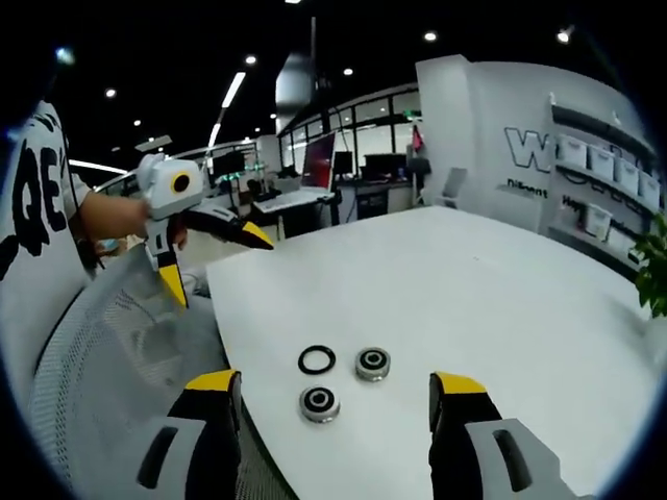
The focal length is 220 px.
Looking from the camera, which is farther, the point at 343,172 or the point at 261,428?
the point at 343,172

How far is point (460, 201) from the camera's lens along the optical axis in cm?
195.8

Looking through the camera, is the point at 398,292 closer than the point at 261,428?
No

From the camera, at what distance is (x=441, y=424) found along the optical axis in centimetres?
6.1

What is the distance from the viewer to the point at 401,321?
0.323 m

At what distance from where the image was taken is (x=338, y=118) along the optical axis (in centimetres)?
351.4

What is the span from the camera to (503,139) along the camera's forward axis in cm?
148.0

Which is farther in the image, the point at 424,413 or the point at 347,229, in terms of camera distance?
the point at 347,229

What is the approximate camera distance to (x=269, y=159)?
15.127ft

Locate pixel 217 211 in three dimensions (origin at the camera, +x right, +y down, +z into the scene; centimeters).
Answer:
(-15.6, -7.0, 25.5)

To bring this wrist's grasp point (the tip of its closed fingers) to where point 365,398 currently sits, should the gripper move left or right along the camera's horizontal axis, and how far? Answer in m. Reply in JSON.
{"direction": "right", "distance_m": 0.028}

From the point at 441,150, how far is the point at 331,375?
252.1 centimetres

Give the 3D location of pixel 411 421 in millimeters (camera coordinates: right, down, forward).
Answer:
(77, 161, 176)

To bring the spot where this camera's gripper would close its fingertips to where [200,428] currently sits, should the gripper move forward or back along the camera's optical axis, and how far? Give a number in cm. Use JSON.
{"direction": "back", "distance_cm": 7.7}

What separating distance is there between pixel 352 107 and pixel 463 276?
4.046 metres

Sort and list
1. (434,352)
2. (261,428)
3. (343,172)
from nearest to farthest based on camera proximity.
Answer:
(261,428)
(434,352)
(343,172)

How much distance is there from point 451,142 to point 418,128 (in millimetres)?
482

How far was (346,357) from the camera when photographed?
0.872 feet

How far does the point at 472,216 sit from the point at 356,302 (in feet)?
2.992

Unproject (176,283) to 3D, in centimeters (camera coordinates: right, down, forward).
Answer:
(-18.1, 2.2, 20.4)

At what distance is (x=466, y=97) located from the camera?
5.022 ft

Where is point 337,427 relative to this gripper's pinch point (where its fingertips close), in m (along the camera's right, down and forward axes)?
(-0.003, 0.101, 0.053)

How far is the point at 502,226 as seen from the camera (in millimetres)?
791

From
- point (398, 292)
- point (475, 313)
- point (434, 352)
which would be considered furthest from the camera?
point (398, 292)

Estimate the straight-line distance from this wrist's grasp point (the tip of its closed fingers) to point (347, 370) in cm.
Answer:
14.0

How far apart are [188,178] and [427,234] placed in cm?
67.6

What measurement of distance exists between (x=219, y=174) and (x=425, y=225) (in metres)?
3.443
